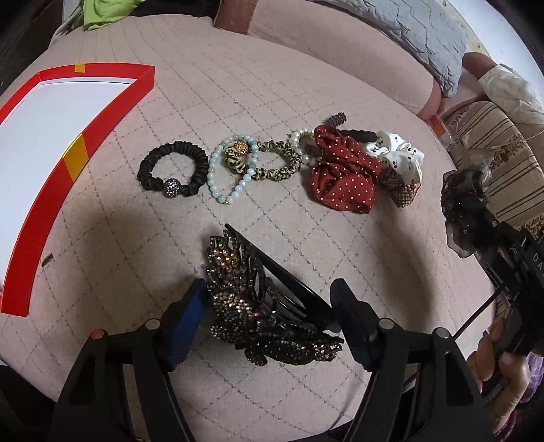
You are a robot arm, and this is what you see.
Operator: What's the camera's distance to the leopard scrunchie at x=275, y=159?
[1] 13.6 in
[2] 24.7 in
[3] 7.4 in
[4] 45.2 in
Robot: [3] 7.4 in
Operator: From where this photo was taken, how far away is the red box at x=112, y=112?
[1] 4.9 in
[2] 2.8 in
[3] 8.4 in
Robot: [1] 4.9 in
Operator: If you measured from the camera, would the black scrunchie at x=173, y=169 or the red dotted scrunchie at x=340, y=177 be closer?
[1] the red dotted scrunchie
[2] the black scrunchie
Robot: [2] the black scrunchie
